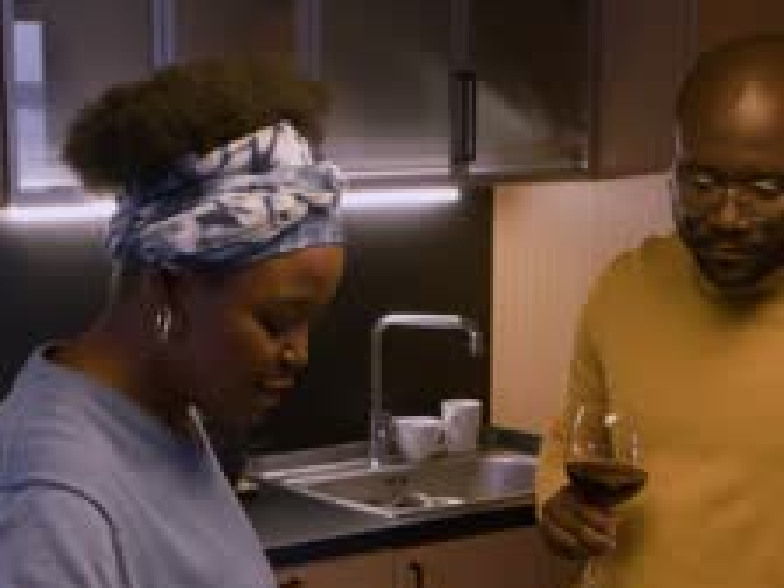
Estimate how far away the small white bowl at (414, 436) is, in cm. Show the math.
Opposite edges: (393, 439), (443, 439)
Actual size ~ 11.0 cm
Apparent size = 443 - 393 = 50 px
Focal length ~ 1780 px
Distance = focal length * actual size / apparent size = 1780 * 11.0 / 50 = 391.6 cm
